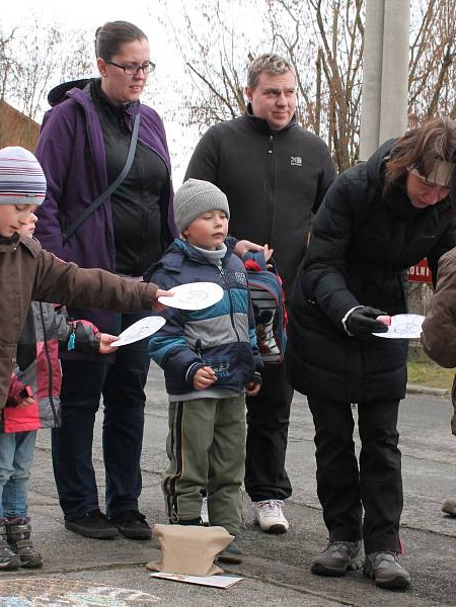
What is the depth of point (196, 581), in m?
4.066
